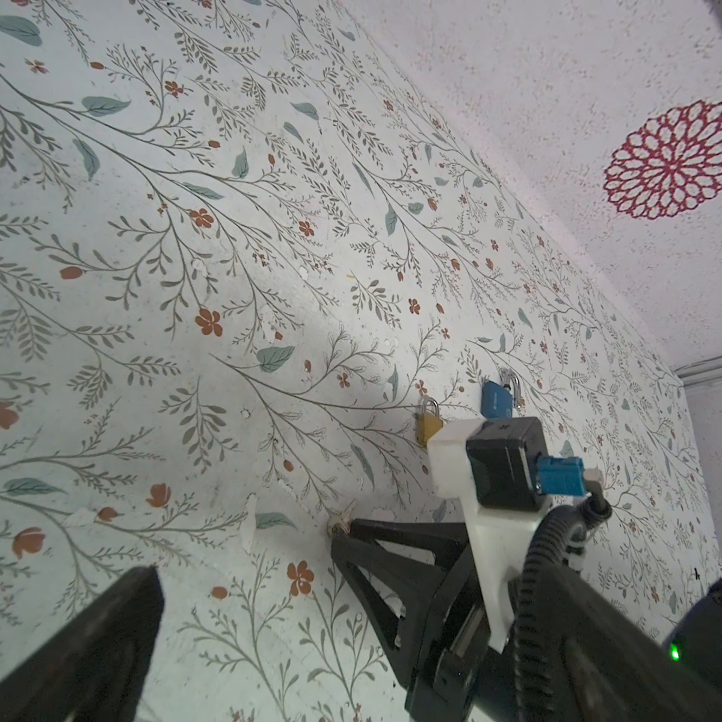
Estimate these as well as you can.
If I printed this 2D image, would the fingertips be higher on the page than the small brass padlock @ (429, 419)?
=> no
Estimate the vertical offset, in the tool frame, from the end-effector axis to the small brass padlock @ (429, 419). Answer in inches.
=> down: 4.5
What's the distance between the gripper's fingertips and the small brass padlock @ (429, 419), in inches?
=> 10.5
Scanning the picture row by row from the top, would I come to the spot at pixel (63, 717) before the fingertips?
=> no
